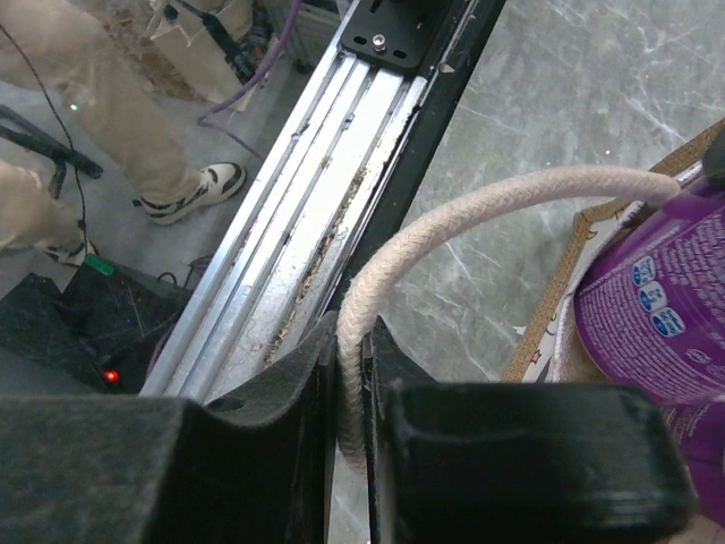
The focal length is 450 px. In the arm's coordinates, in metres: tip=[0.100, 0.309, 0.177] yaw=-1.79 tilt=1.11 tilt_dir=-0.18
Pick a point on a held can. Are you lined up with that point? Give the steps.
Held can: at (663, 306)
Where the gripper would land, going straight down: (361, 319)
Error right in the picture ~ 0.091 m
Error up in the picture ~ 0.002 m
Picture right, in the arm's axes = (cos(yaw), sin(yaw)) = (cos(-1.79), sin(-1.79)) = (-0.217, -0.976)
Picture up, in the arm's axes = (-sin(yaw), cos(yaw)) = (0.976, -0.217)
Move = error right * picture right + error up * picture up = 0.091 * (-0.217, -0.976) + 0.002 * (0.976, -0.217) = (-0.018, -0.089) m
Target = tip + move = (0.100, 0.309) + (-0.018, -0.089) = (0.082, 0.220) m
Distance to move = sqrt((-0.018)**2 + (-0.089)**2) = 0.091 m
Lined up (within 0.02 m)? 0.091 >= 0.02, so no
